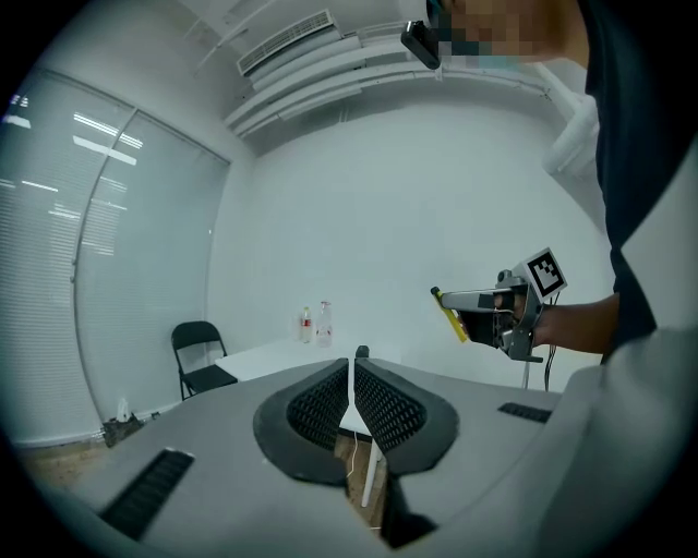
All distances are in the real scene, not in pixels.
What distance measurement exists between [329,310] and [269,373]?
1.792 ft

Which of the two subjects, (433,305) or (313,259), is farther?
(313,259)

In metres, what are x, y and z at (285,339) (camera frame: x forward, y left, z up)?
(1.121, 0.474, -0.451)

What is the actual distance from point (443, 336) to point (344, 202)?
1107 millimetres

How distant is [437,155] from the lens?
0.931m

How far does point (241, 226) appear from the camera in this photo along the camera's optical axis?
1550mm

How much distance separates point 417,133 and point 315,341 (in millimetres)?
1775

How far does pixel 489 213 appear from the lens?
796 mm

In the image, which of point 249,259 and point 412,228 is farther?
point 249,259

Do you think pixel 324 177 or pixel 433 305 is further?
pixel 324 177

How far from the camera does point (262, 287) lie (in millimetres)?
1329

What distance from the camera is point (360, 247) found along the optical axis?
3.493 feet

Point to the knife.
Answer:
(449, 315)

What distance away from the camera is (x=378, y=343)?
96.8cm

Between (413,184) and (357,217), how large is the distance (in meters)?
0.449

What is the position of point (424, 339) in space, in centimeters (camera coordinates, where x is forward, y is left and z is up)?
(88.0, -43.7, -35.9)

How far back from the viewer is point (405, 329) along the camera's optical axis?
3.030 ft

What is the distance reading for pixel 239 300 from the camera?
1.427m
